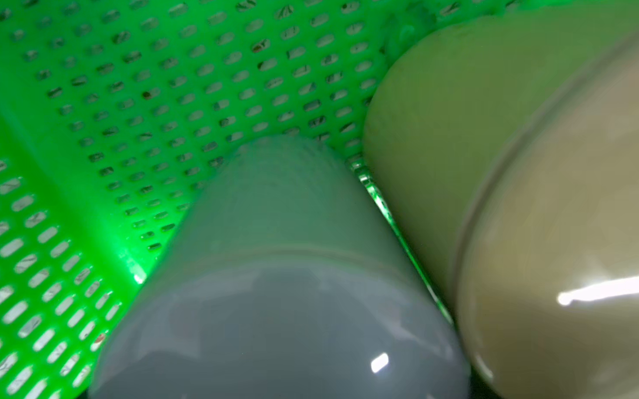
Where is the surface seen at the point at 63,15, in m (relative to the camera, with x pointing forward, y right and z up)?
(0.096, -0.089, 0.060)

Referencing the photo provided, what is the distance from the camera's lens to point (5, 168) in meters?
0.10

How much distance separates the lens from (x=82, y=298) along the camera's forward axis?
12.0 centimetres

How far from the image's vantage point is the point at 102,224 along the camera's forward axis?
0.13m

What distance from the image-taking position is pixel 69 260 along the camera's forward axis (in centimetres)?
11.8

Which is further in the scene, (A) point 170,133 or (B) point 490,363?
(A) point 170,133

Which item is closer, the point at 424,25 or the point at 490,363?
the point at 490,363

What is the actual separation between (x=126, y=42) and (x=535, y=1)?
0.15 meters

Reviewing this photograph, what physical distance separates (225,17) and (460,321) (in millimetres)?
112

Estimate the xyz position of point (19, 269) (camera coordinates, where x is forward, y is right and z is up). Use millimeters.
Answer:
(102, -110, -24)

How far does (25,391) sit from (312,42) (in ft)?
0.51

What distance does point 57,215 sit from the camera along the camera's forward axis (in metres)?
0.12

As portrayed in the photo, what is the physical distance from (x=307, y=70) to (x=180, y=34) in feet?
0.15

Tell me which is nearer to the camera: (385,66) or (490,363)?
(490,363)

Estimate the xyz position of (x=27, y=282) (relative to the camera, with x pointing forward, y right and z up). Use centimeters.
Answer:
(10.4, -10.9, -2.9)

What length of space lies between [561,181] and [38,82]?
0.530ft

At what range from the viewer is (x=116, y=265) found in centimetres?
13.5

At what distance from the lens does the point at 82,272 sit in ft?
0.40

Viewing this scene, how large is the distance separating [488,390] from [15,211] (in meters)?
0.16

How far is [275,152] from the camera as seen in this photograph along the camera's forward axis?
0.10 meters

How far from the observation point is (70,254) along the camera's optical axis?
0.388ft
